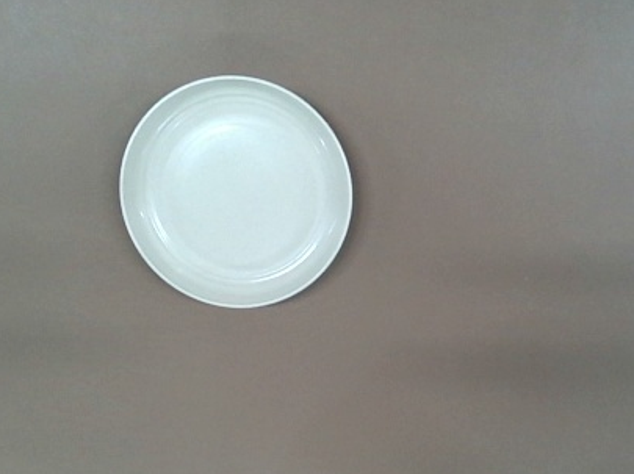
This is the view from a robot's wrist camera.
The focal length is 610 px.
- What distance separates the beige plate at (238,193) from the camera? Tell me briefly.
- Maybe 53.6cm.
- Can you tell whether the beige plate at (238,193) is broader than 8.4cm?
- yes
